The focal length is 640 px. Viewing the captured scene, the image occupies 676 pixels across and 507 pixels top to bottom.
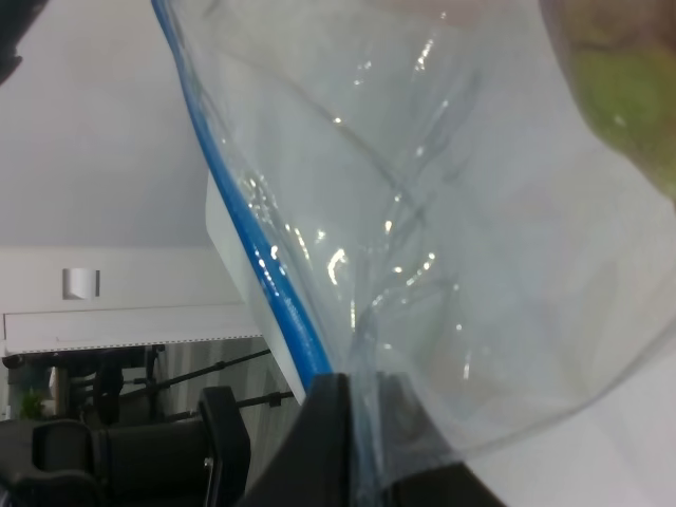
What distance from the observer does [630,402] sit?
232 mm

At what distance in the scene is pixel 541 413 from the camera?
0.867 feet

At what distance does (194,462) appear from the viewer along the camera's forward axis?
1.712 ft

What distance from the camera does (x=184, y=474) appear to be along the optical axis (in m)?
0.518

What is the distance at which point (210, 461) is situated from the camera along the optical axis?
0.521 meters

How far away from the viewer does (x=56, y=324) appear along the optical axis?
1.287 meters
